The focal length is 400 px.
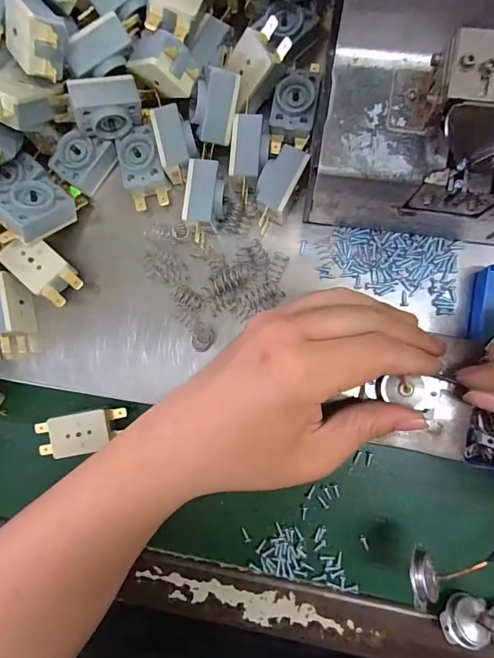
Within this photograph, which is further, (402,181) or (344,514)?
(344,514)

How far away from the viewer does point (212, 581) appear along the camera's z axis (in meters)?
0.265

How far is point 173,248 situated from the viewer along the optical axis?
0.822ft

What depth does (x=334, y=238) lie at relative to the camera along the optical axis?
0.803 feet

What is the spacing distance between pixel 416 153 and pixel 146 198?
160mm

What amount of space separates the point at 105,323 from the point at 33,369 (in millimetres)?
58

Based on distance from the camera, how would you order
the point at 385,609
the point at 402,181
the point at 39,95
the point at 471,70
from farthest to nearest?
the point at 385,609
the point at 39,95
the point at 402,181
the point at 471,70

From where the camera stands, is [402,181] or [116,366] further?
[116,366]

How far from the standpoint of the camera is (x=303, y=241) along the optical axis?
247 millimetres

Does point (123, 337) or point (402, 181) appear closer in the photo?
point (402, 181)

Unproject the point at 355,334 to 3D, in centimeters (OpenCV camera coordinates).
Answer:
(4.8, 0.3, 17.7)

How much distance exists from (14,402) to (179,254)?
162mm

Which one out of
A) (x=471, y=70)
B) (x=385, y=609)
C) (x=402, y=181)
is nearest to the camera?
(x=471, y=70)

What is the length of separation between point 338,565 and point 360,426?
4.94 inches

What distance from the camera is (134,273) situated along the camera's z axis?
0.256 m

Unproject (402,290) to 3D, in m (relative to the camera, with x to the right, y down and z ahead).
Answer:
(0.094, -0.023, 0.240)

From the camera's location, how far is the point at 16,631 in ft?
0.680

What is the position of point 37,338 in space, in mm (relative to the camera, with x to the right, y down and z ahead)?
(-138, 6, 262)

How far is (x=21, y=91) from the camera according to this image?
0.208 meters

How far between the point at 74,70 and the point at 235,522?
0.948ft

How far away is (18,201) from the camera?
0.228 m

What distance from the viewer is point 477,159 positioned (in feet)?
0.532

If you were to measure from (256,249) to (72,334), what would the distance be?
0.133 meters
